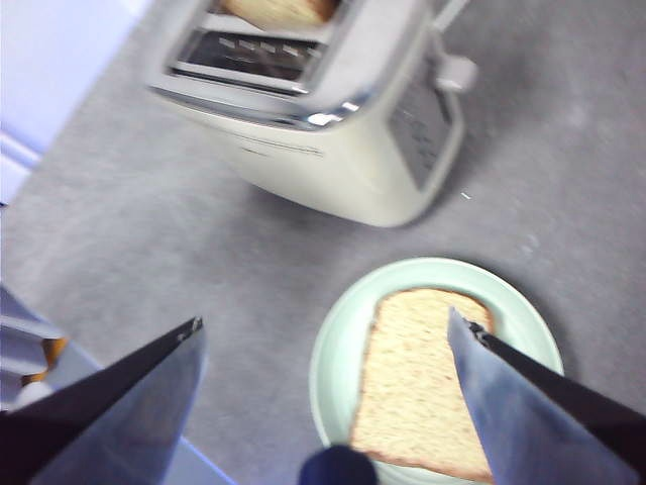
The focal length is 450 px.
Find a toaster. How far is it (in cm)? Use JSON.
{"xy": [337, 115], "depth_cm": 31.2}
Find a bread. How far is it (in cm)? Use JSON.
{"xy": [414, 421], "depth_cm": 35.6}
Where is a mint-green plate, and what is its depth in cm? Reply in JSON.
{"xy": [337, 358], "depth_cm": 42.1}
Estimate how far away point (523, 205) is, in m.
0.421
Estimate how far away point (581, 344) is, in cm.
35.5
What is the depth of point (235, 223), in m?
0.553
